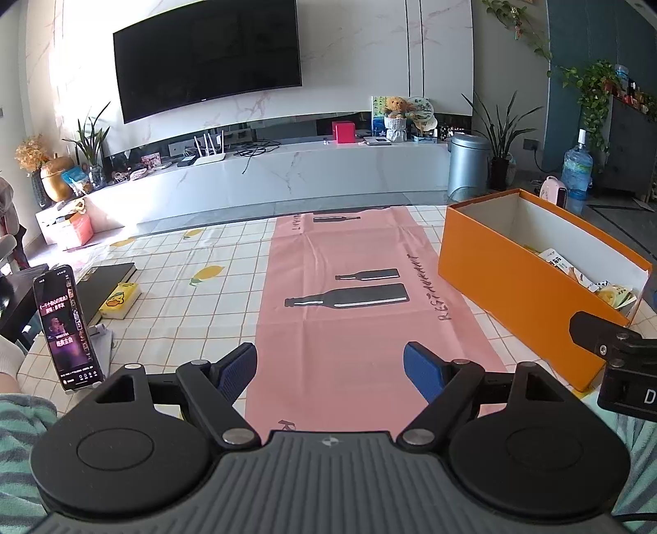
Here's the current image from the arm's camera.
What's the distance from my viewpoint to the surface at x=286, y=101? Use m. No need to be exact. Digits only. 1.73
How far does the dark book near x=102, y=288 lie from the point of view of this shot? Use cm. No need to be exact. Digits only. 47
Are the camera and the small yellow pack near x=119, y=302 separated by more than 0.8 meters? No
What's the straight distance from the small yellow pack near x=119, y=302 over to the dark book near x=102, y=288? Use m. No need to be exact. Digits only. 0.10
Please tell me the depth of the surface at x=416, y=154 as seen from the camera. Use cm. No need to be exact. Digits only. 176
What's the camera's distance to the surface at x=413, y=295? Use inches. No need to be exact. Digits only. 17
